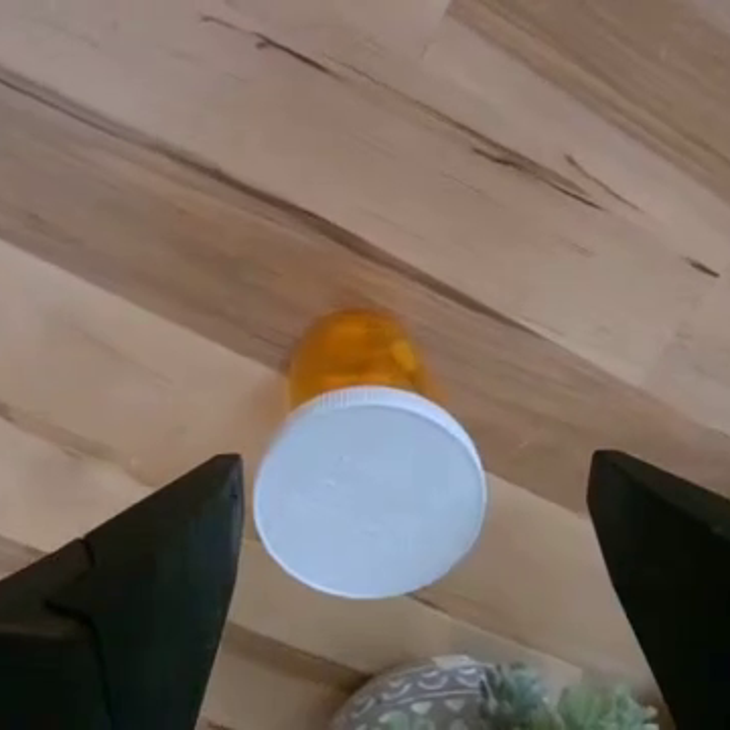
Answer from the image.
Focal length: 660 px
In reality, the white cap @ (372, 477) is 4 centimetres wide.
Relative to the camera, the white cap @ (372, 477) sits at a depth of 13 centimetres.
